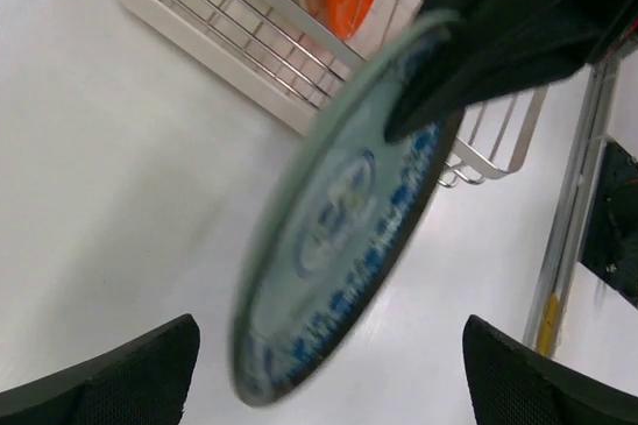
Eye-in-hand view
Q: How far across, left or right, is the orange plate at (349, 5) from the jaws?
A: Right 0.6 centimetres.
Q: sideways offset the dish rack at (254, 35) vs gripper
A: Left 7.2 centimetres.
Q: gripper pushed 44 centimetres where it points... still short of the dish rack? Return a boolean.
A: False
